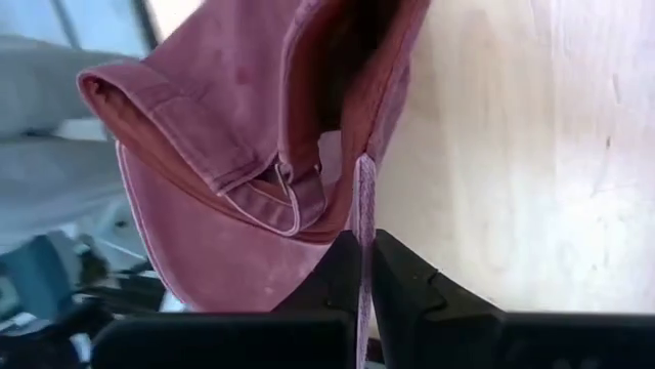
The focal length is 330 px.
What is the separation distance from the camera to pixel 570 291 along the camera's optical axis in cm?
17.7

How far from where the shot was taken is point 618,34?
133mm

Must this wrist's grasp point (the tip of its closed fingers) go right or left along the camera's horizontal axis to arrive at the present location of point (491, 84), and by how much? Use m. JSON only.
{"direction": "right", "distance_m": 0.069}

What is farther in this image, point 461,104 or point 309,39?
point 461,104

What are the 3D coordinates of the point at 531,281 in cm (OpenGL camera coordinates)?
(11.5, -5.3, -18.6)

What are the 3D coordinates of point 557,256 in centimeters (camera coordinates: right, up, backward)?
(12.2, -3.7, -17.4)

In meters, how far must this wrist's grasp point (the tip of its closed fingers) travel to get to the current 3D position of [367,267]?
0.02

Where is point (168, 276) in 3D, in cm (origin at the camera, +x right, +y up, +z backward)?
(-8.8, -4.9, -18.1)

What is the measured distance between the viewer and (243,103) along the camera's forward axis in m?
0.17

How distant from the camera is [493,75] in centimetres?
15.9

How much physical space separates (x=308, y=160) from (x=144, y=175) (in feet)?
0.30

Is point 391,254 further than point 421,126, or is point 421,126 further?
point 421,126

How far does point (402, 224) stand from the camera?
0.21 meters

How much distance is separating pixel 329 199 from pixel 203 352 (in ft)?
0.37

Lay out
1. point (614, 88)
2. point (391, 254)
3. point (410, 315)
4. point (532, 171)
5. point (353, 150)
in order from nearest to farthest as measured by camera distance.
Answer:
1. point (410, 315)
2. point (391, 254)
3. point (353, 150)
4. point (614, 88)
5. point (532, 171)

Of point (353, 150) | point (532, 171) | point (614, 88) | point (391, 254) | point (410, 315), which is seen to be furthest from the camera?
point (532, 171)

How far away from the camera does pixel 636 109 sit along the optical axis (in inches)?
5.44

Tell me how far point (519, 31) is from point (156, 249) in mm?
210

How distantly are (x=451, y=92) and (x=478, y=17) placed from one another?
3.5cm

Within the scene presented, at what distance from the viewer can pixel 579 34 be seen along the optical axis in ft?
0.45

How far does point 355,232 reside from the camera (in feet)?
0.33

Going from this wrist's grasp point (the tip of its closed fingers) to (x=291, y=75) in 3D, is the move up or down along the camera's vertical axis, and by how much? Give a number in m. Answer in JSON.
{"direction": "up", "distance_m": 0.059}

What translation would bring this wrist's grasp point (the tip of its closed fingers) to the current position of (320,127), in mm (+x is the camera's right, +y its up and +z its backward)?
(-14, 44, -34)

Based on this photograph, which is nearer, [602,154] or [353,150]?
[353,150]

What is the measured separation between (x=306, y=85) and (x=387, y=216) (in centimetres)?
11.7

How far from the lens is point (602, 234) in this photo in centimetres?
16.0

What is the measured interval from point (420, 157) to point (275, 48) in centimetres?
9.9
